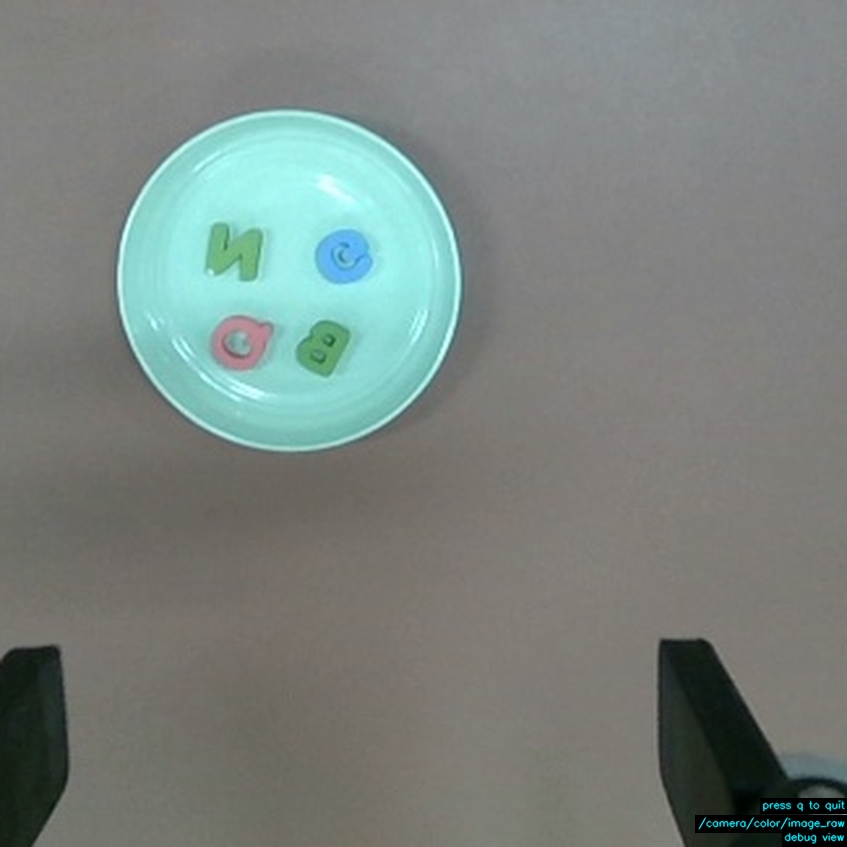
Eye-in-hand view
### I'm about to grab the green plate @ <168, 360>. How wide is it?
Approx. 20.0 cm.

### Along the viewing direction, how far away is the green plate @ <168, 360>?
Approx. 59.9 cm.

